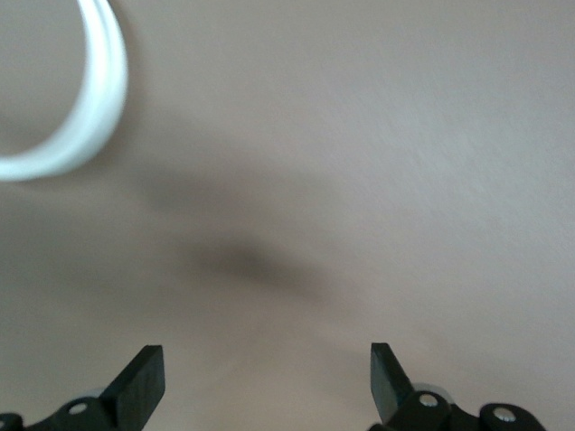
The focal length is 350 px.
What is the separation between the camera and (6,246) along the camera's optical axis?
268 millimetres

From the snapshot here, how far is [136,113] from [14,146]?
95mm

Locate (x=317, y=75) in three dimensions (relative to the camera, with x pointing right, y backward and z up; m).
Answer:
(0.020, -0.232, 0.093)

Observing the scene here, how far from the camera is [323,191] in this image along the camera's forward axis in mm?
246

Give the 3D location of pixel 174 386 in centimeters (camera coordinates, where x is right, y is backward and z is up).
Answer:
(-9.2, -28.2, -13.9)

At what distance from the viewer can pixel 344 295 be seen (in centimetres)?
26.0

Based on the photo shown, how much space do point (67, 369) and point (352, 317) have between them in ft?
0.772

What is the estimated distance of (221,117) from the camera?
9.48 inches

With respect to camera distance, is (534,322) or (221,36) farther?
(534,322)

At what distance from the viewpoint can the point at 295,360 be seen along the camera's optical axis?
272 mm

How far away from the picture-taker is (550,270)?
248mm

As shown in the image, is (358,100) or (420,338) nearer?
(358,100)

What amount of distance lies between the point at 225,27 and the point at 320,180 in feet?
0.389

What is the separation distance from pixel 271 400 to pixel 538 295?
0.716 ft

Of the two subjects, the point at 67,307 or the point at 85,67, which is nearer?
the point at 85,67

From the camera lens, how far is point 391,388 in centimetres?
11.6

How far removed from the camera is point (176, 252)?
0.261 metres
